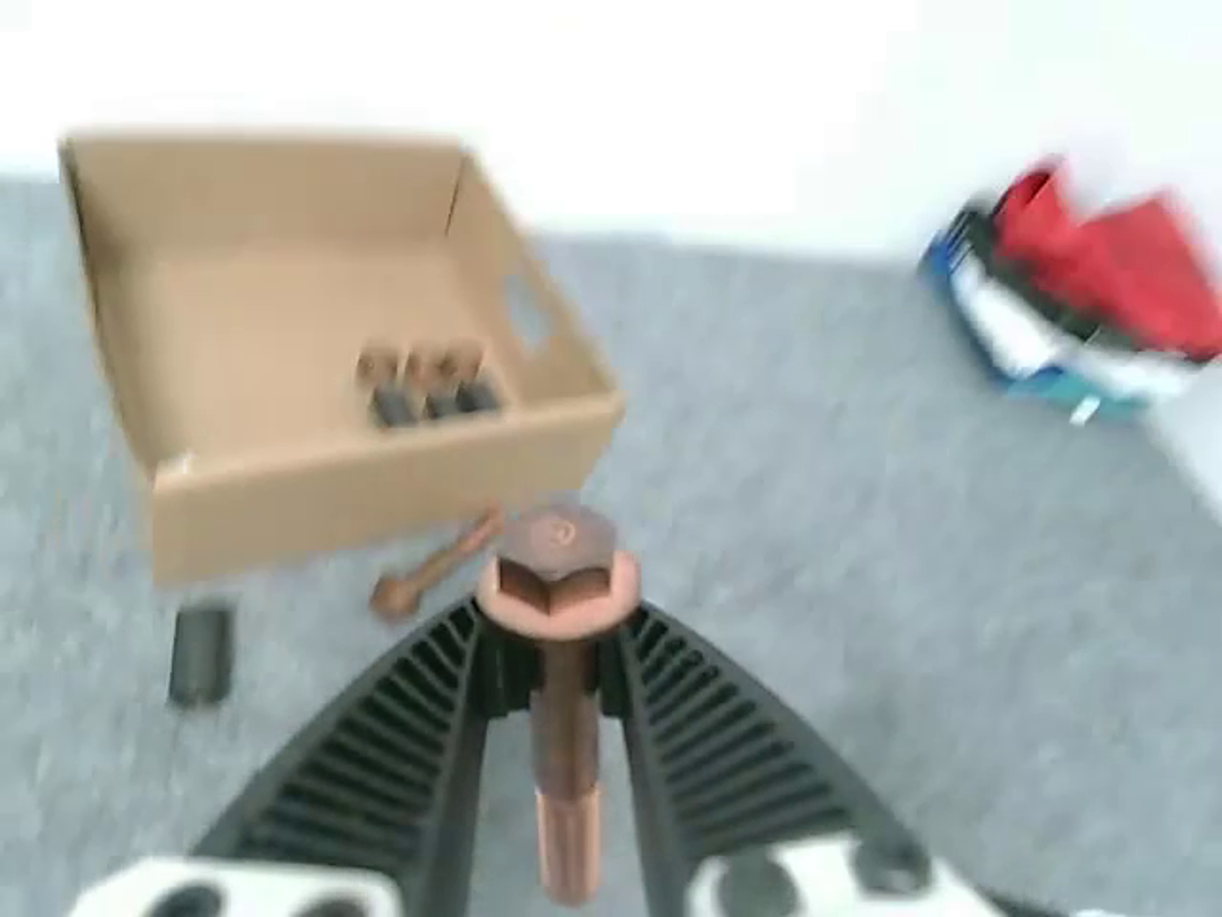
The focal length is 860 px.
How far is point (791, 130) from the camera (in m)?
0.56
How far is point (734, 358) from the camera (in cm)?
54.5
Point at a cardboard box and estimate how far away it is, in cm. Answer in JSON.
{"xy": [249, 258], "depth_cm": 44.4}
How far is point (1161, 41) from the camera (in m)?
0.58
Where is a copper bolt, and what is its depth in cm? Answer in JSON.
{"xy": [558, 583], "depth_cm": 11.8}
